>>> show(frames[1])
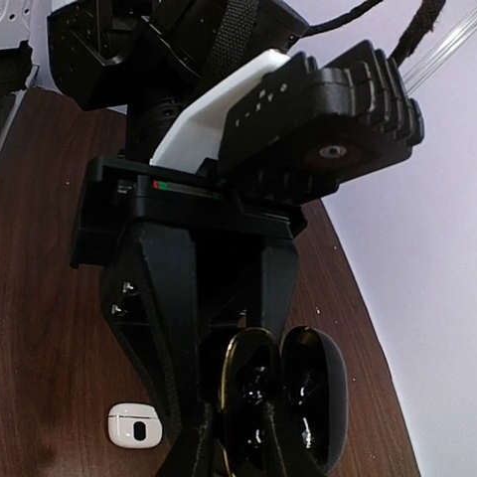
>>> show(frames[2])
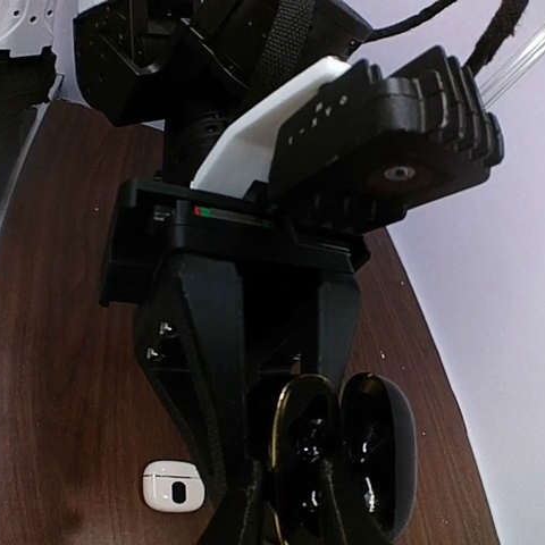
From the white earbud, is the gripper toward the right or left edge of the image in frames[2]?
right

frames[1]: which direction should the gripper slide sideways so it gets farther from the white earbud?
right

